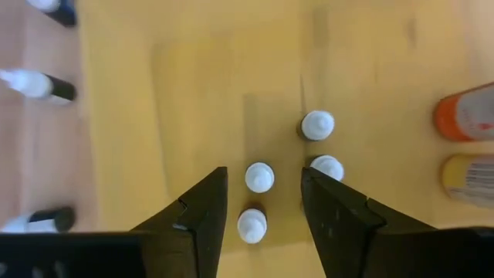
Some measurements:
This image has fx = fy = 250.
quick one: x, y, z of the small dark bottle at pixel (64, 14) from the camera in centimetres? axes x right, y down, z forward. (-13.8, -9.4, 19.0)
